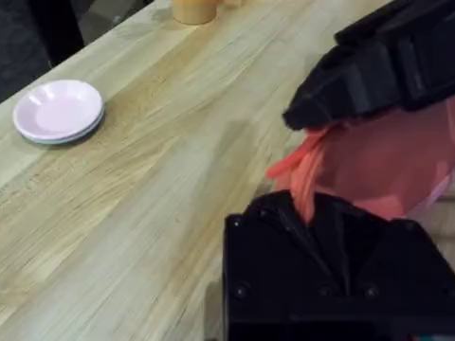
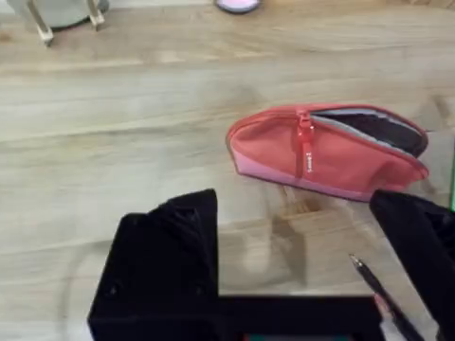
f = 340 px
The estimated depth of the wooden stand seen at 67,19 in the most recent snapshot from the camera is 0.450 metres.
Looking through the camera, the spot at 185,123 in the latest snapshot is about 0.452 metres away.
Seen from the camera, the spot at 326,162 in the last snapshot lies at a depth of 0.393 metres.
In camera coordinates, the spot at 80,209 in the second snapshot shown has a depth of 0.405 metres.
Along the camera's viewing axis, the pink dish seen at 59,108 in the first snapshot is 0.328 metres out.
